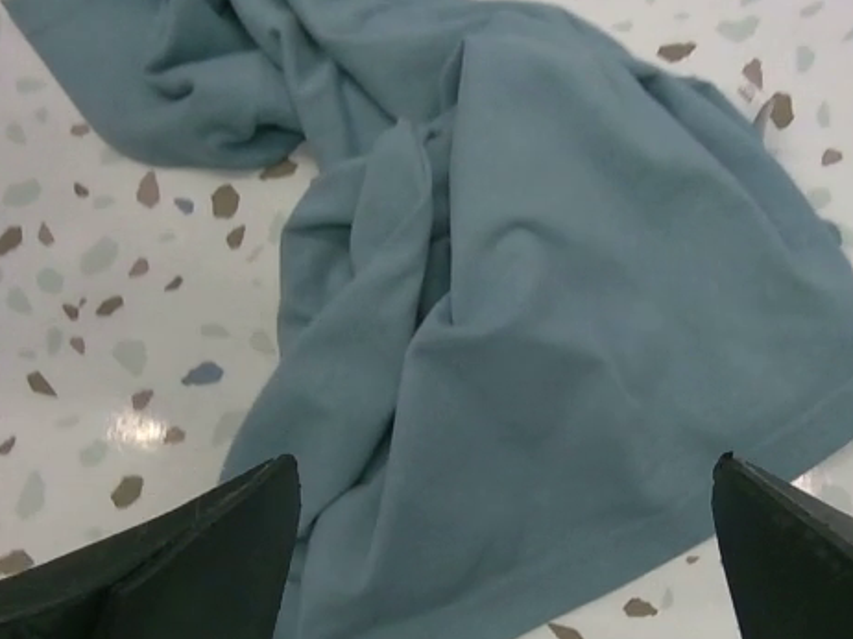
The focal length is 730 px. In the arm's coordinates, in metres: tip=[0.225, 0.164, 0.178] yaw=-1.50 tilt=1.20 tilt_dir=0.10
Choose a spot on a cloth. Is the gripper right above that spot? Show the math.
Cloth: pixel (564, 290)
Going straight down, the gripper lands at: (538, 552)
Offset right in the image ≈ 0.013 m
Offset up in the image ≈ 0.086 m
Image right, in the arm's axes = (cos(yaw), sin(yaw)) = (cos(-1.50), sin(-1.50)) = (0.071, -0.997)
Image up, in the arm's axes = (-sin(yaw), cos(yaw)) = (0.997, 0.071)
Move = offset right × image right + offset up × image up = 0.013 × (0.071, -0.997) + 0.086 × (0.997, 0.071) = (0.087, -0.007) m
Goal = tip + move = (0.225, 0.164) + (0.087, -0.007) = (0.312, 0.157) m
Length of the move = √(0.087² + (-0.007)²) = 0.087 m
Lined up (within 0.02 m)? 0.087 ≥ 0.02, so no
